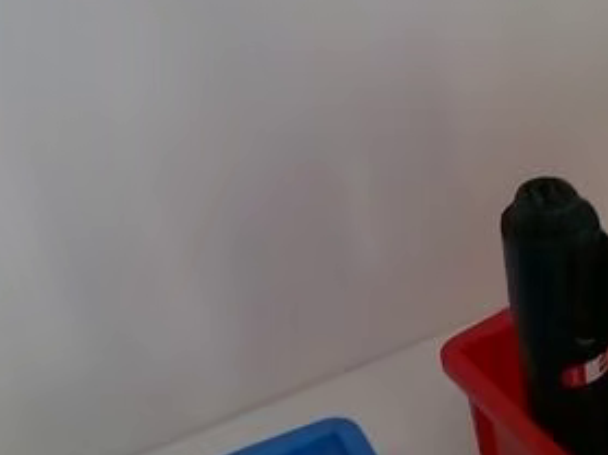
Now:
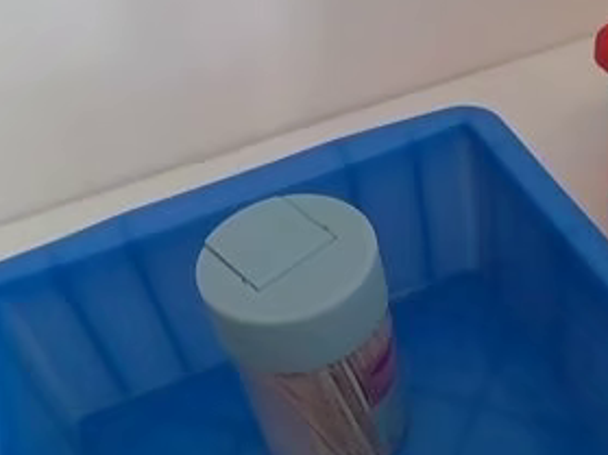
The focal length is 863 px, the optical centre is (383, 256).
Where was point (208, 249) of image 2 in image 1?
out of view
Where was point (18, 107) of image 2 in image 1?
out of view
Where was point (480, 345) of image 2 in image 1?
out of view
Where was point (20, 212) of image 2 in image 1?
out of view
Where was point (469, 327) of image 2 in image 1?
out of view
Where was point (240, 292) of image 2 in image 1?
out of view
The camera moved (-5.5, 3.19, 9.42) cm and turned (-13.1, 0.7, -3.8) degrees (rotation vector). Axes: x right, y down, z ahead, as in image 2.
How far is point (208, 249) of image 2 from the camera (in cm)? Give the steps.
In image 1: out of view, so can't triangulate
Depth by eye ≈ 23.2 cm
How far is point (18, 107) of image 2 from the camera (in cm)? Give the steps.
In image 1: out of view, so can't triangulate
Depth by eye ≈ 33.3 cm
